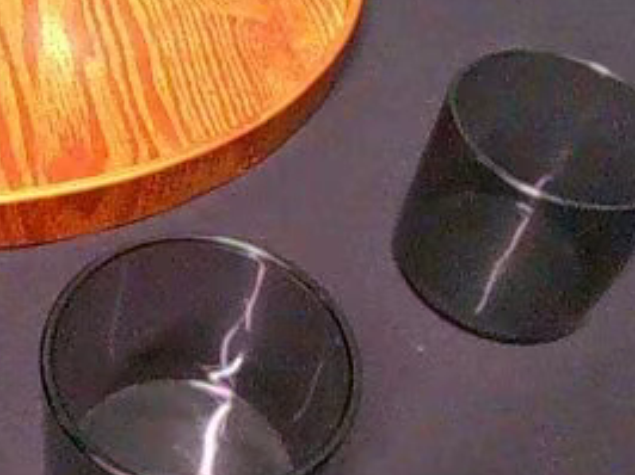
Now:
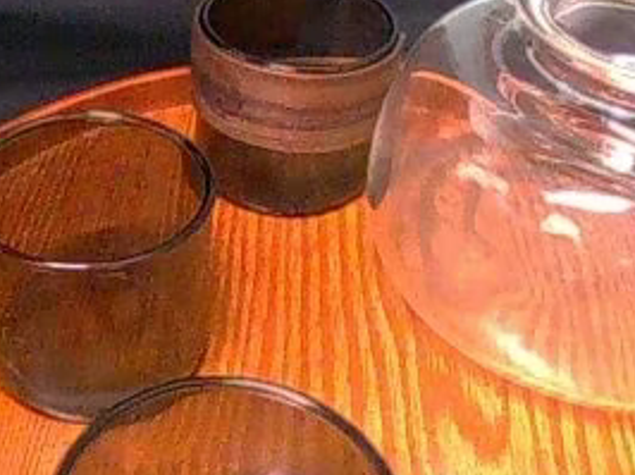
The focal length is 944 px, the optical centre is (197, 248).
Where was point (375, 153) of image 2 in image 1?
out of view
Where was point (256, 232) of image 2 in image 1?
out of view
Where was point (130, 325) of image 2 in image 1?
out of view
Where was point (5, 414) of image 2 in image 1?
out of view
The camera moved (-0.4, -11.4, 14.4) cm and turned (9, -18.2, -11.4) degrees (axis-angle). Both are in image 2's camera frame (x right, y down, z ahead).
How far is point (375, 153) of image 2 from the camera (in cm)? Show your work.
Same point in image 1: out of view, so can't triangulate
Depth ≈ 28.1 cm
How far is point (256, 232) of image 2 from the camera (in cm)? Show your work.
Same point in image 1: out of view, so can't triangulate
Depth ≈ 32.0 cm
